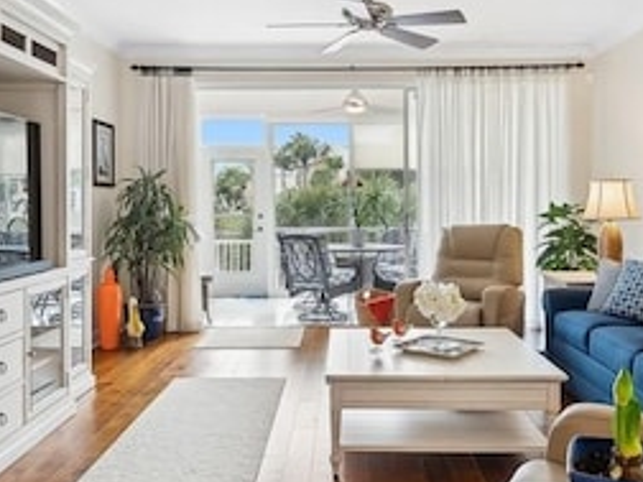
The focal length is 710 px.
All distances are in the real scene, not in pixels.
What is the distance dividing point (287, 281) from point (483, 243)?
123 inches

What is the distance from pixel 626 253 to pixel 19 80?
468cm

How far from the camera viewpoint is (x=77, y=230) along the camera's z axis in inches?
177

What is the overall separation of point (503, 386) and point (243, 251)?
612 centimetres

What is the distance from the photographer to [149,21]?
542 centimetres

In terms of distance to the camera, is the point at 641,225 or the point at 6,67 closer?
the point at 6,67

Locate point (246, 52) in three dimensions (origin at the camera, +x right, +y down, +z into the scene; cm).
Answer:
(-66, -169, 625)

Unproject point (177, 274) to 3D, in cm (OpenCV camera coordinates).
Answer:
(-129, 28, 647)

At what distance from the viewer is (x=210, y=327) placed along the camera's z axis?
22.1 ft

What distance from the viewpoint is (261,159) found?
8643 millimetres

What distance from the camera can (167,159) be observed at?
6393mm

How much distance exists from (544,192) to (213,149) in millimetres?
4113

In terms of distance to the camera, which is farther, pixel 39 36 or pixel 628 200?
pixel 628 200

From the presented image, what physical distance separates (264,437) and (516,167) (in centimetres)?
366

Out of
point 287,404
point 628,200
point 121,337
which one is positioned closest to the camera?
point 287,404

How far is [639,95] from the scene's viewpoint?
5.35m

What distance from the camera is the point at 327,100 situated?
28.4 feet

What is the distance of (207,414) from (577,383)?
207cm

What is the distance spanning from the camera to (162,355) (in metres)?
5.61

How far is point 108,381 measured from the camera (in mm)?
4880

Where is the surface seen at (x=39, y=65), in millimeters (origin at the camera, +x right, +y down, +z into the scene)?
(-1460, -923, 3698)

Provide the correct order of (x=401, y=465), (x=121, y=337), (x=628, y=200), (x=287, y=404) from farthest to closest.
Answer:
(x=121, y=337) > (x=628, y=200) > (x=287, y=404) > (x=401, y=465)

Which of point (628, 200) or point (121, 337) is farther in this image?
point (121, 337)
